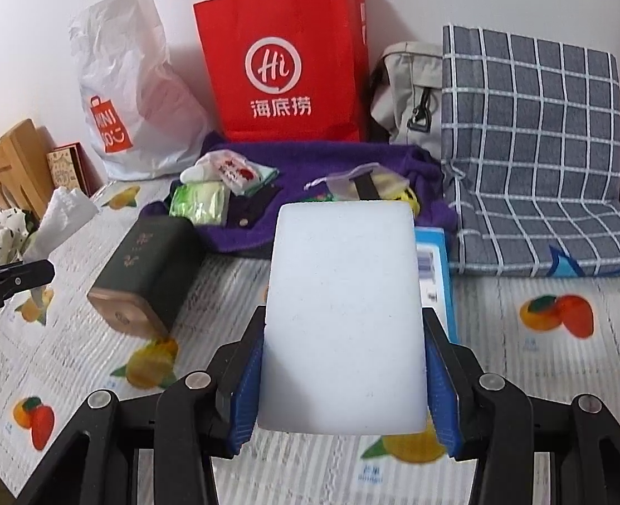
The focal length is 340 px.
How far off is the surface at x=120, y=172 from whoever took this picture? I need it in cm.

56.2

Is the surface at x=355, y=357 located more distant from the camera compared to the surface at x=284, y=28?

No

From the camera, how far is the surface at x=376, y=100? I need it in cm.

46.0

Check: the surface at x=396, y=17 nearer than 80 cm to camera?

Yes

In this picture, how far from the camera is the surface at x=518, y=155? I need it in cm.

34.9

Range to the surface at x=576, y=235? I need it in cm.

29.4

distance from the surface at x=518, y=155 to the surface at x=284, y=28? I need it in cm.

34.5

